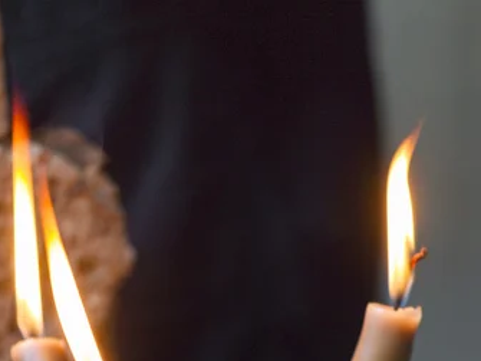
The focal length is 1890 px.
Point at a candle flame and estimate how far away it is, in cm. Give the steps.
Location: (25, 227)
Opposite edges: (16, 95), (27, 337)
Apparent size = √((27 − 16)² + (337 − 95)²) = 242 px
Real size ≈ 9.3 cm
Depth = focal length × real size / apparent size = 1890 × 9.3 / 242 = 72.6 cm
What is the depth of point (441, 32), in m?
1.08
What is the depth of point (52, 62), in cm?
98.9
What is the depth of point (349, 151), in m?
1.07
